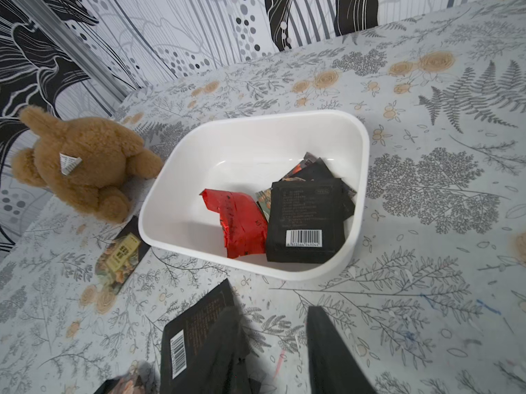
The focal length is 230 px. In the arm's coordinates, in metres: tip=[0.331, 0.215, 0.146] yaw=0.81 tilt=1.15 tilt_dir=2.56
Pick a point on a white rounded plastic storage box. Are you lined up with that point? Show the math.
White rounded plastic storage box: at (235, 155)
Going straight down, the gripper lands at: (332, 349)
Gap right in the image ≈ -0.104 m
Gap up in the image ≈ 0.223 m
Image right, in the arm's axes = (cos(yaw), sin(yaw)) = (cos(0.81), sin(0.81)) = (0.689, 0.724)
Image up, in the arm's axes = (-sin(yaw), cos(yaw)) = (-0.724, 0.689)
Move = gap right × image right + gap up × image up = -0.104 × (0.689, 0.724) + 0.223 × (-0.724, 0.689) = (-0.233, 0.078) m
New position = tip + move = (0.331, 0.215) + (-0.233, 0.078) = (0.098, 0.293) m
Distance to move = √((-0.233)² + 0.078²) = 0.246 m
Lined up (within 0.02 m)? 0.246 ≥ 0.02, so no
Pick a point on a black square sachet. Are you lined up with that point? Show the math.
Black square sachet: at (306, 222)
Going straight down, the gripper lands at: (332, 349)
Gap right in the image ≈ -0.007 m
Gap up in the image ≈ 0.099 m
Image right, in the arm's axes = (cos(yaw), sin(yaw)) = (cos(0.81), sin(0.81)) = (0.689, 0.724)
Image up, in the arm's axes = (-sin(yaw), cos(yaw)) = (-0.724, 0.689)
Move = gap right × image right + gap up × image up = -0.007 × (0.689, 0.724) + 0.099 × (-0.724, 0.689) = (-0.076, 0.063) m
New position = tip + move = (0.331, 0.215) + (-0.076, 0.063) = (0.255, 0.278) m
Distance to move = √((-0.076)² + 0.063²) = 0.099 m
Lined up (within 0.02 m)? 0.099 ≥ 0.02, so no
